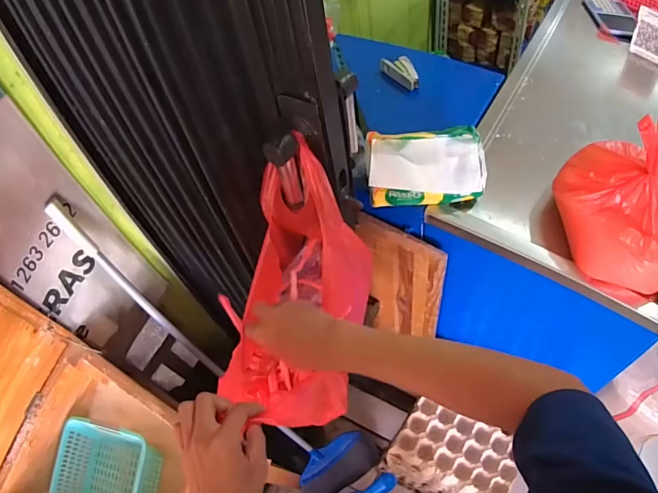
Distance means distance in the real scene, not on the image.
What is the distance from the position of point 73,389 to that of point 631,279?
1.079 metres

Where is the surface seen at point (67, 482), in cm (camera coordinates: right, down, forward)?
(-58.9, 50.2, 81.0)

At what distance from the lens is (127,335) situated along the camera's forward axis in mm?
1044

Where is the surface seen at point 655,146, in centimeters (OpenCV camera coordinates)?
(45.3, -15.6, 52.5)

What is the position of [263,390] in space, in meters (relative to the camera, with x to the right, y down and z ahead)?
(-0.095, 0.204, 0.637)

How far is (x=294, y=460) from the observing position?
47.41 inches

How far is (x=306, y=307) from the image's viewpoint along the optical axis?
502mm

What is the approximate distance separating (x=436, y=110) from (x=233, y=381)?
688 millimetres

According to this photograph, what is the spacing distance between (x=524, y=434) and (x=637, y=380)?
652mm

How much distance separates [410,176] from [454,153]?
86 mm

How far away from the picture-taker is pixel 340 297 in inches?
23.94

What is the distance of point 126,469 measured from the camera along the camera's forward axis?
851mm

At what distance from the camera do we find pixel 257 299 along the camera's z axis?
1.910 feet

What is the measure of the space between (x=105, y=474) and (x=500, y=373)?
0.896m

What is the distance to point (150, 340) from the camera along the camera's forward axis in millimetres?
1170

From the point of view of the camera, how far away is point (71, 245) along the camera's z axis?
2.616ft

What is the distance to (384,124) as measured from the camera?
2.863ft
